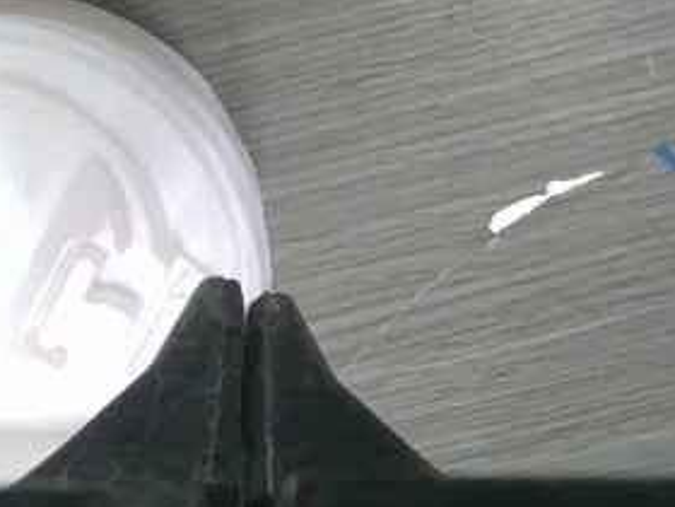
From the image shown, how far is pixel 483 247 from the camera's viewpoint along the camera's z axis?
235mm

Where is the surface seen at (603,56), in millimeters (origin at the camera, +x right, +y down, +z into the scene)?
(55, -41, 218)

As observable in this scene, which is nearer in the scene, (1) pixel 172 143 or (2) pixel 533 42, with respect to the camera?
(1) pixel 172 143

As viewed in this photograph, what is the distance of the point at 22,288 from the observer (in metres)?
0.158

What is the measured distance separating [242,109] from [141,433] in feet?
0.427

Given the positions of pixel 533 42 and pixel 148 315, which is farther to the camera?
pixel 533 42

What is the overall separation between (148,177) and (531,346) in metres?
0.122

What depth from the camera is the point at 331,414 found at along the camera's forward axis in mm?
99

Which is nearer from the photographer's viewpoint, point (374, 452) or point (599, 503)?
point (599, 503)

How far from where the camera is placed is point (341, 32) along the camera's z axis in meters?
0.209

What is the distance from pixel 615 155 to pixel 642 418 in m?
0.071

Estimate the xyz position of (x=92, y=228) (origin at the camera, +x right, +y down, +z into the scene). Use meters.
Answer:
(-0.037, -0.004, 0.156)

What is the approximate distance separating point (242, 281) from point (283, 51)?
6.6cm

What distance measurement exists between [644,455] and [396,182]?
0.327 feet

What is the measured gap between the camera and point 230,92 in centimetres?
21.2

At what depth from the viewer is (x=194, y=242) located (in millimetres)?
159

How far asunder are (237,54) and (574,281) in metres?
0.093

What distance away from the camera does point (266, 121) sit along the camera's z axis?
0.707 ft

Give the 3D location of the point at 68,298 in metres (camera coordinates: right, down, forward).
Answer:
(-0.042, 0.007, 0.159)

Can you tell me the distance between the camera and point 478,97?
0.219 m

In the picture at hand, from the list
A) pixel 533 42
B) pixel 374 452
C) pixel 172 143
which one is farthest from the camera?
pixel 533 42

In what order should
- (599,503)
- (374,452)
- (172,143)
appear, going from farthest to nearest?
(172,143) > (374,452) > (599,503)

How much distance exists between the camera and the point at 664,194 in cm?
23.4
